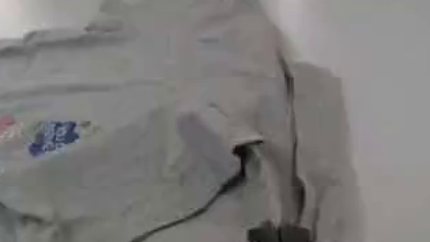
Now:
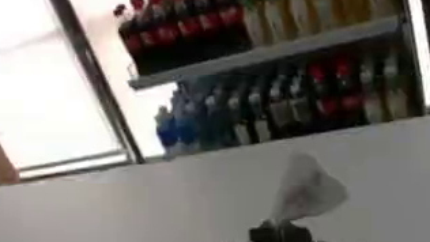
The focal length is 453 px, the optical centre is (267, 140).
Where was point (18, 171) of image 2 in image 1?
out of view
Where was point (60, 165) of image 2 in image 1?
out of view
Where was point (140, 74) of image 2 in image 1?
out of view
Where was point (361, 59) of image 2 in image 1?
out of view
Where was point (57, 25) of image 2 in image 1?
out of view
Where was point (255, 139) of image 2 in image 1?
hidden
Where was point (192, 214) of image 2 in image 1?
[81, 13]
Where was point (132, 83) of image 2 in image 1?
out of view
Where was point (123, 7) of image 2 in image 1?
out of view
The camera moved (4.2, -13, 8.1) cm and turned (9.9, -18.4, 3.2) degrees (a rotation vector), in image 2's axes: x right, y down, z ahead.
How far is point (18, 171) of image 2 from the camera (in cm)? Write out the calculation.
In image 1: out of view, so can't triangulate
Estimated depth: about 282.6 cm
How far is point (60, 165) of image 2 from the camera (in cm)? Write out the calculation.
In image 1: out of view, so can't triangulate
Estimated depth: about 273.0 cm
